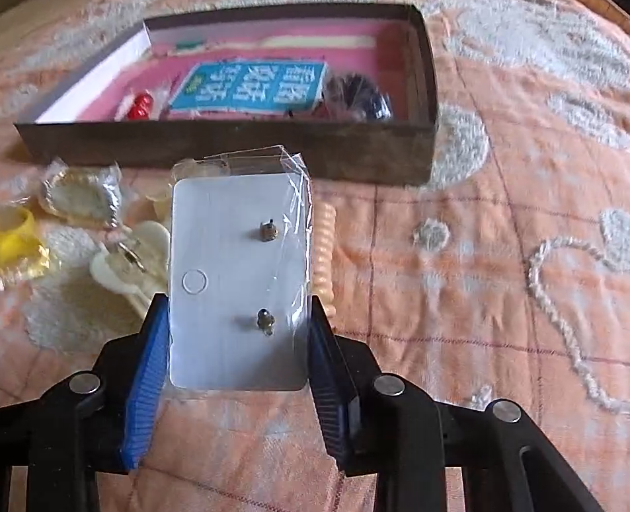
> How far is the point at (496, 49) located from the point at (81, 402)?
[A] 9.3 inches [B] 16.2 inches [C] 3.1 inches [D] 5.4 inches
[B]
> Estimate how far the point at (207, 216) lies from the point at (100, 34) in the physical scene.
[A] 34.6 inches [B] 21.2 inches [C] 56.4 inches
[B]
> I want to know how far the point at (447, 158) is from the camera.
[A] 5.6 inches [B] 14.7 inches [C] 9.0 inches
[C]
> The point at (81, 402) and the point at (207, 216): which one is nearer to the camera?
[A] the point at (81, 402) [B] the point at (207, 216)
[A]
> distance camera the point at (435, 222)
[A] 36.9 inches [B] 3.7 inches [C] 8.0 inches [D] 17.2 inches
[C]
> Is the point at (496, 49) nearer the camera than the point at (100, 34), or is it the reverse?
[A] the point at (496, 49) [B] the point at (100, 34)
[A]
